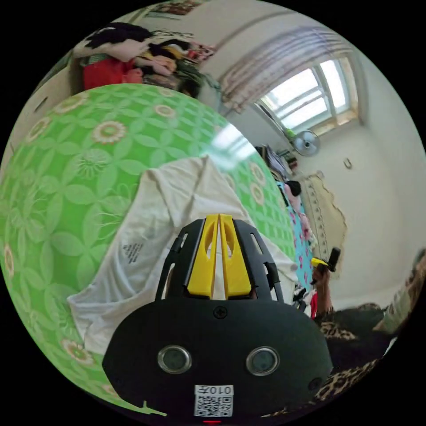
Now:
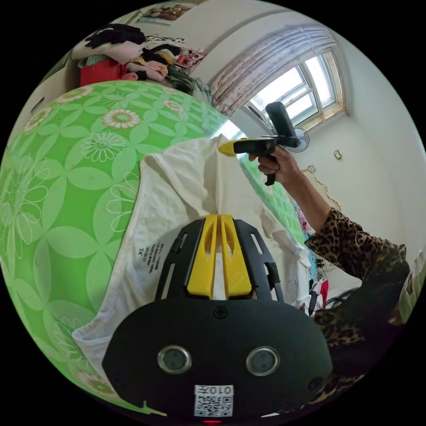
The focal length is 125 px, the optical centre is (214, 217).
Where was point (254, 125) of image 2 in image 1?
[263, 125]
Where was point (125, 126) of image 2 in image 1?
[111, 140]
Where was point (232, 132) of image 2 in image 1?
[228, 136]
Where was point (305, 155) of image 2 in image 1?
[313, 160]
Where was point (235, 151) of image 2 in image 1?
moved
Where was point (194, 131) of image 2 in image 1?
[181, 139]
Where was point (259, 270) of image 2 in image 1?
on the gripper
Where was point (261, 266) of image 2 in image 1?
on the gripper
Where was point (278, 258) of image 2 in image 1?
hidden
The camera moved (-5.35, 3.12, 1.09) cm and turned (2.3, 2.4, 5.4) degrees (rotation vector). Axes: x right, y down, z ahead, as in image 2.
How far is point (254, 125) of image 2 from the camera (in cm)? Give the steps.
Match in image 1: (263, 125)
Lens distortion: too large to triangulate
Estimated depth ~ 142.7 cm
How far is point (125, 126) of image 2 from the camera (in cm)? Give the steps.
Match in image 1: (111, 140)
Lens distortion: too large to triangulate
Estimated depth ~ 12.7 cm
